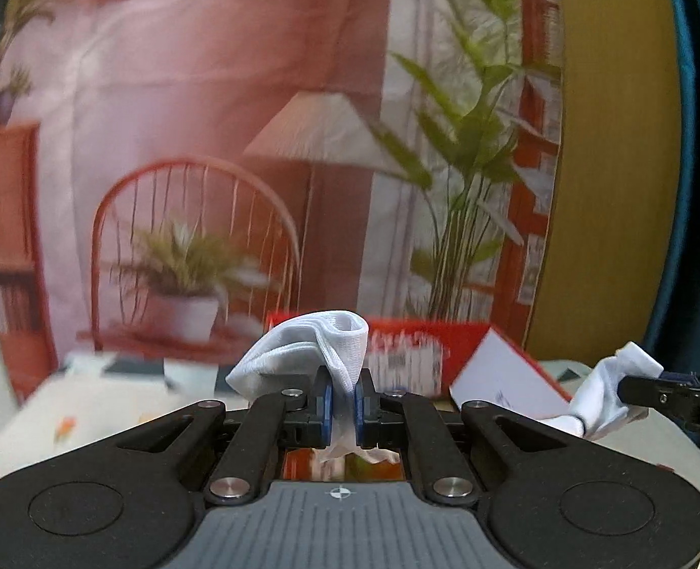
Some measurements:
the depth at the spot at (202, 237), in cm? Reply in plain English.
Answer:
The estimated depth of the spot at (202, 237) from the camera is 60.7 centimeters.
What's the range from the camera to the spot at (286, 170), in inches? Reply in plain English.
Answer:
The spot at (286, 170) lies at roughly 23.4 inches from the camera.
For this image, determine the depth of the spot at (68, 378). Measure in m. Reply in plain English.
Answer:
Along the camera's viewing axis, the spot at (68, 378) is 0.435 meters out.
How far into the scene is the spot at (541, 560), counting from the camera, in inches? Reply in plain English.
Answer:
The depth of the spot at (541, 560) is 1.5 inches.
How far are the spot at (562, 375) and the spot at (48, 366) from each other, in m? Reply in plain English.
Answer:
Between the spot at (562, 375) and the spot at (48, 366), the distance is 1.061 meters.
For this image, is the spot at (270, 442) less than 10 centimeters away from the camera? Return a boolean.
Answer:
true
